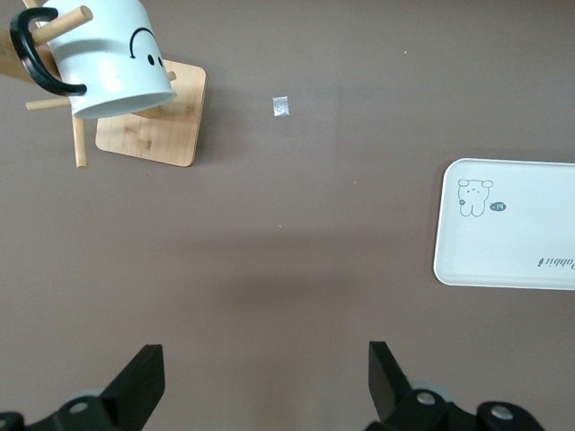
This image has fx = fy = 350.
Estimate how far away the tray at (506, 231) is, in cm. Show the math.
Physical span ≈ 22.0 cm
Edges: (504, 286), (508, 160)
Apparent span = √((508 - 504)² + (286 - 160)²) = 126 px
Distance from the camera = focal length × physical span / apparent span = 350 × 22.0 / 126 = 61.1 cm
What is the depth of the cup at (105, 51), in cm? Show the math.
Physical span ≈ 10.8 cm
Edges: (33, 78), (154, 34)
Apparent span = √((154 - 33)² + (78 - 34)²) = 129 px
Distance from the camera = focal length × physical span / apparent span = 350 × 10.8 / 129 = 29.3 cm
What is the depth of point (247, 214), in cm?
59.5
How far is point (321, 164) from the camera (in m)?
0.581
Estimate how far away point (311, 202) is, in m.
0.591
